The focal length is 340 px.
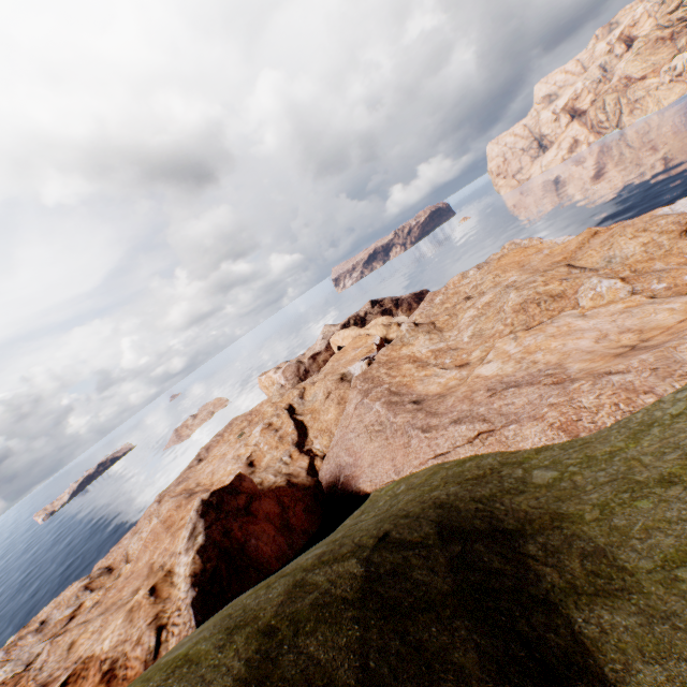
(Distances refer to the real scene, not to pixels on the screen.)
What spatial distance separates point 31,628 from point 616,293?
57975 mm

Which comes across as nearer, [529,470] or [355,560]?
[355,560]

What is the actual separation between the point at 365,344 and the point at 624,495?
54834 millimetres

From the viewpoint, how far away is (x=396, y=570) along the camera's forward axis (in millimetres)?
10273

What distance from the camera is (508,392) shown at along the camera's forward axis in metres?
23.7

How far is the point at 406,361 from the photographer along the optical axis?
42.1 metres

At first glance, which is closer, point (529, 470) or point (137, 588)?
point (529, 470)

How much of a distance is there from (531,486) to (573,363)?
10820 mm

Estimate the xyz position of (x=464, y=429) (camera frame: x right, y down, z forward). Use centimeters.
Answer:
(812, 581, 2309)

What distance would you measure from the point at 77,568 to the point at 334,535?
92.8 metres

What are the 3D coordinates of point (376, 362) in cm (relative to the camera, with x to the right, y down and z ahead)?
(438, 251, 4597)

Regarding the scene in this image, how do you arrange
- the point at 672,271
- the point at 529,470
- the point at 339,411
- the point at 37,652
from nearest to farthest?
1. the point at 529,470
2. the point at 37,652
3. the point at 672,271
4. the point at 339,411

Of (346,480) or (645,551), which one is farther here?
(346,480)

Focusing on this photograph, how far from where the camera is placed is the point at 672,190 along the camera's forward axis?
66.2 m

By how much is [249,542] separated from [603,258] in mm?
39475

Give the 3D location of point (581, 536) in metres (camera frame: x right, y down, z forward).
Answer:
(7.79, 6.31, 11.26)

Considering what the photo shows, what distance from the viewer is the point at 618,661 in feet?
24.1

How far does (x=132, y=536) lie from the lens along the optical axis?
142 feet

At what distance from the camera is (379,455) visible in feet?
100

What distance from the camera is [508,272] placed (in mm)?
45438

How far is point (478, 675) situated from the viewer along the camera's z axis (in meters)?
7.01

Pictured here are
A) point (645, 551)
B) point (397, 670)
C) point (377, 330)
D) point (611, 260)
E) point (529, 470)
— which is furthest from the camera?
point (377, 330)

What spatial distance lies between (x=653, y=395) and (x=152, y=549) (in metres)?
41.6
